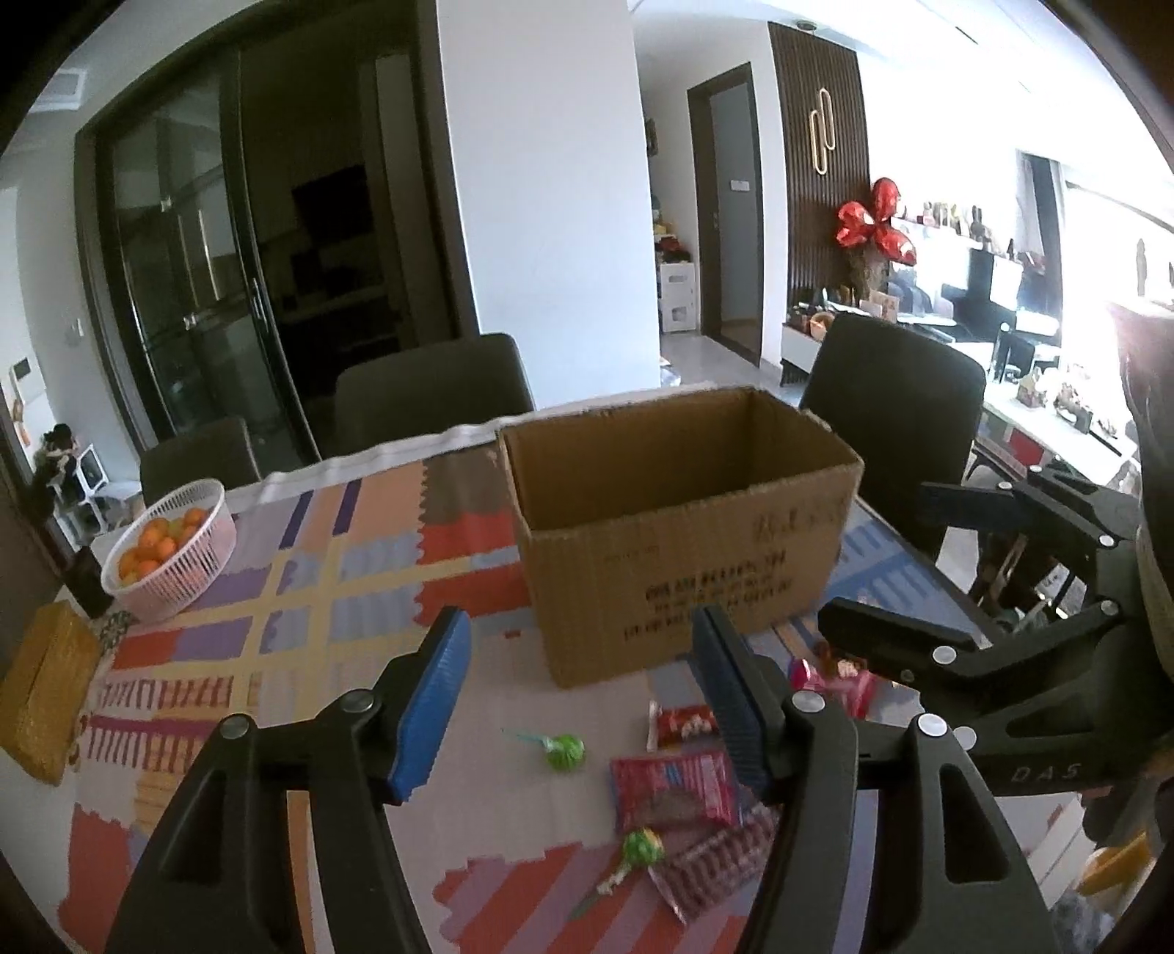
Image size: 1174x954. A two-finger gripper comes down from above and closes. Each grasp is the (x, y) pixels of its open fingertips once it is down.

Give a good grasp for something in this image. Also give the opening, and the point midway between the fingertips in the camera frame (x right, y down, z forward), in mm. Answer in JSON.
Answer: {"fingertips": [[534, 765], [598, 745]], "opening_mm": 45, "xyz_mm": [-10, 171, 267]}

